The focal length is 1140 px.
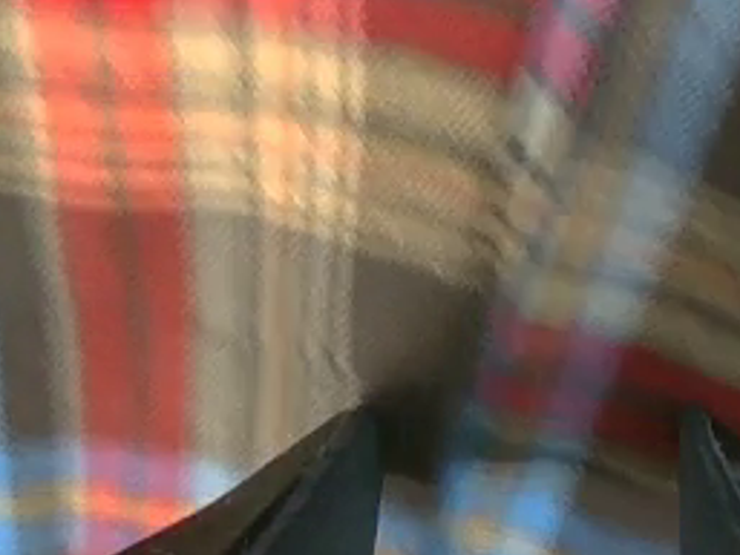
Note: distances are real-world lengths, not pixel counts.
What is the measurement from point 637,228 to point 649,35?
23 mm

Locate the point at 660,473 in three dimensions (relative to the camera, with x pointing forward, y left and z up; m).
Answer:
(0.145, -0.038, -0.026)

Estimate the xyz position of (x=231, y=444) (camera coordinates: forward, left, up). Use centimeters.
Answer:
(16.2, 1.9, -2.3)

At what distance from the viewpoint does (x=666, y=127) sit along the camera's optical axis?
119 millimetres

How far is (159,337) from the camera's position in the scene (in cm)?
15.7

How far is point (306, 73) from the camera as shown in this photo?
0.130m

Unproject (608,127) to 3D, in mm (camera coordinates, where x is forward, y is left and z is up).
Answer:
(121, -26, 16)

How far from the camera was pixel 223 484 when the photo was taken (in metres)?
0.166

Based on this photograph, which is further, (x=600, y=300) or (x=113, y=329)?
(x=113, y=329)

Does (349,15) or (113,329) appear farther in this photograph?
(113,329)

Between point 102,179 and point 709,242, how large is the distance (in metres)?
0.074

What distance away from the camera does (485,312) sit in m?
0.138

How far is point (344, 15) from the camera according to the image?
12.5 cm

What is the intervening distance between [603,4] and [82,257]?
2.97 inches

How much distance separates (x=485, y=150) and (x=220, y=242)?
0.124ft

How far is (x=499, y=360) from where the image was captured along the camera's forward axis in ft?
0.465

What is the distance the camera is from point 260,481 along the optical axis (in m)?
0.119

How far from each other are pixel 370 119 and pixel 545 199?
0.072 ft

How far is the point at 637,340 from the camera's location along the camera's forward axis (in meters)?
0.135
